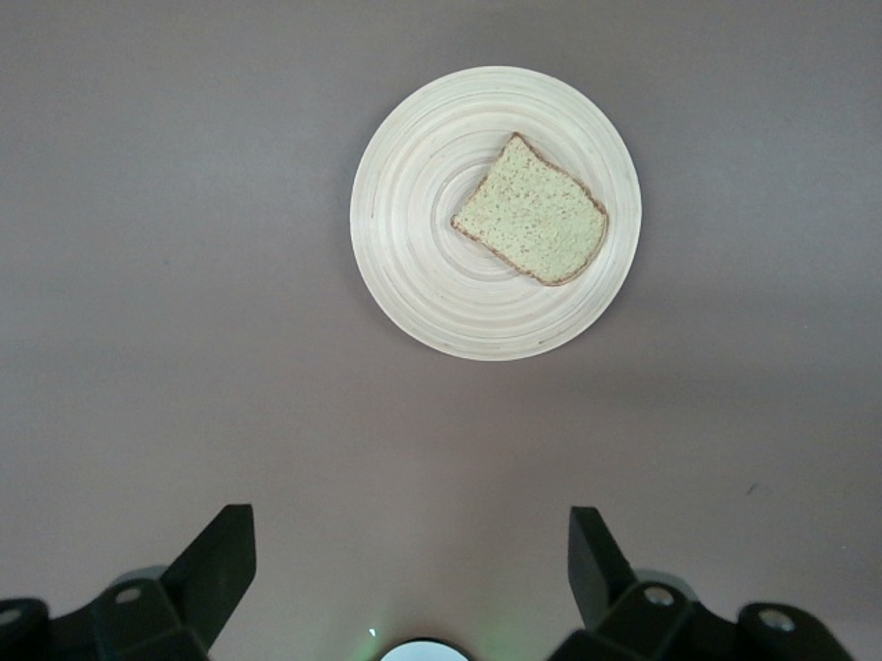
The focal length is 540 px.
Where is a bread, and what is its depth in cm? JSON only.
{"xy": [538, 216], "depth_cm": 56.0}
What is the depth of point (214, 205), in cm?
61.2
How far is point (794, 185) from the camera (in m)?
0.571
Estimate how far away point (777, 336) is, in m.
0.605
